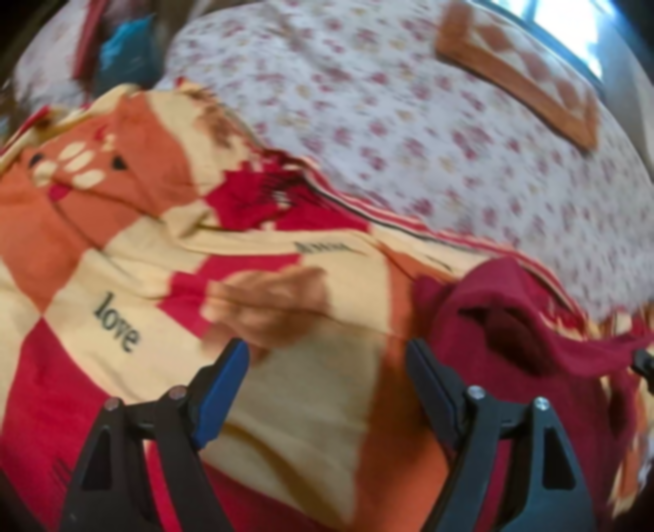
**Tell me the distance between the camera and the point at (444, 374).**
8.1 cm

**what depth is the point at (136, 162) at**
18.8 cm

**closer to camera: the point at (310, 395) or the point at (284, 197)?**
The point at (310, 395)

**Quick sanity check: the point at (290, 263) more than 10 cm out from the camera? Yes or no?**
Yes

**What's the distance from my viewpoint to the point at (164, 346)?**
14.4 cm

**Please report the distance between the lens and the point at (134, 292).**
16.1 cm

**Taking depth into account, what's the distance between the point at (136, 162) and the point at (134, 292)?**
14.2 cm

